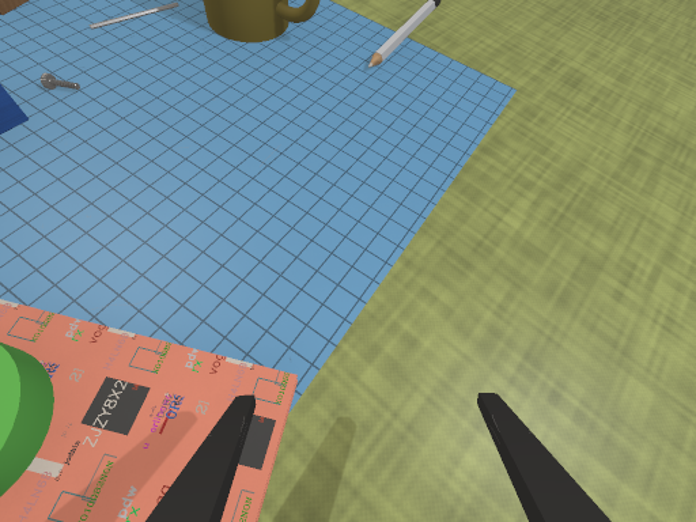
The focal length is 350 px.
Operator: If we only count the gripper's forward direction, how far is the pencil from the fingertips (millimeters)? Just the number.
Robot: 261
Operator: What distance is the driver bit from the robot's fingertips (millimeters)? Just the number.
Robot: 344
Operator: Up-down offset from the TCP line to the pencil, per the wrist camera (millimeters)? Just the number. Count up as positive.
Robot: 154
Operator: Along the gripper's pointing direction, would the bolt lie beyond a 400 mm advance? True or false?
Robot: False.
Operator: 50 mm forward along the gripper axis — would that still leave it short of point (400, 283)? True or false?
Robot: True.
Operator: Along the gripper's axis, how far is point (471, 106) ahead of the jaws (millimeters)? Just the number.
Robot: 213
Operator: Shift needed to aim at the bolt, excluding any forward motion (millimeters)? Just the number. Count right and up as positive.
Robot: -200, 108
